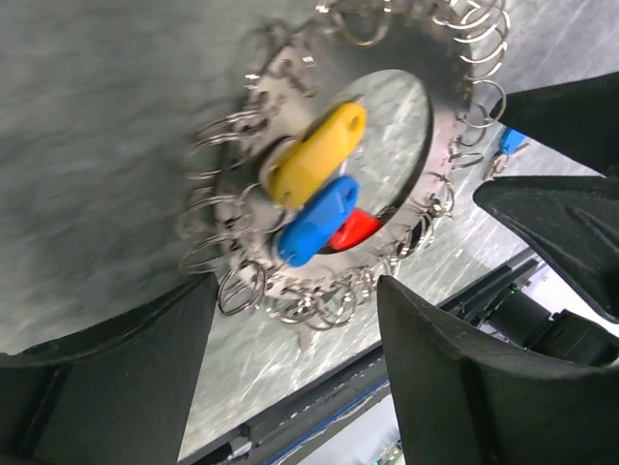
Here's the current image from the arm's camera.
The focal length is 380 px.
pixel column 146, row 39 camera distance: 89mm
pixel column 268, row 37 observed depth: 108mm
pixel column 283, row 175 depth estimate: 131mm
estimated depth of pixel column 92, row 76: 87mm
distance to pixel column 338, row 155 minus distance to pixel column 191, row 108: 38mm
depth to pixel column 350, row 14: 120mm
